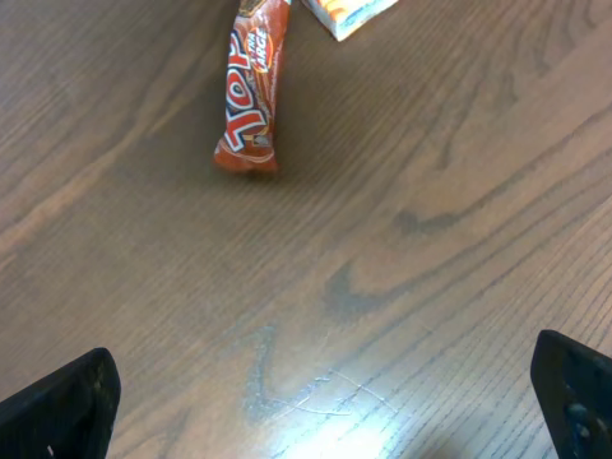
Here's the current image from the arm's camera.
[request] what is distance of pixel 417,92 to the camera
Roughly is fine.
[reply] 32 cm.
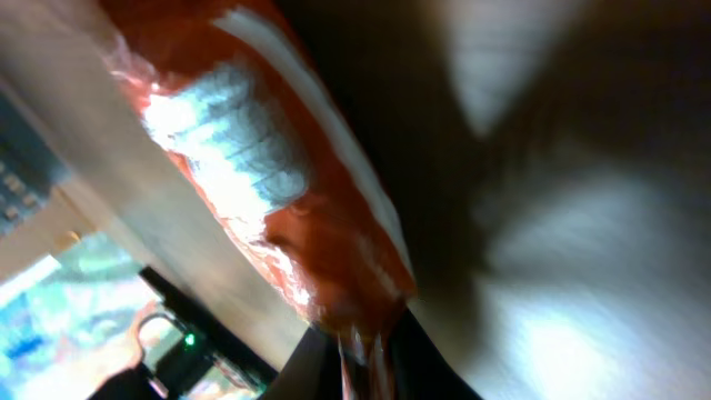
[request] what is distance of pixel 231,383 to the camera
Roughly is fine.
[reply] 50 cm.
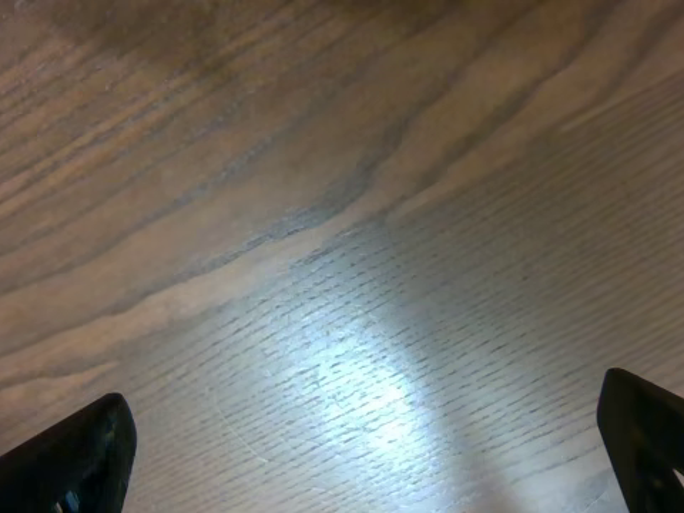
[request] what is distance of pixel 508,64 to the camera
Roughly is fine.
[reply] 17 cm.
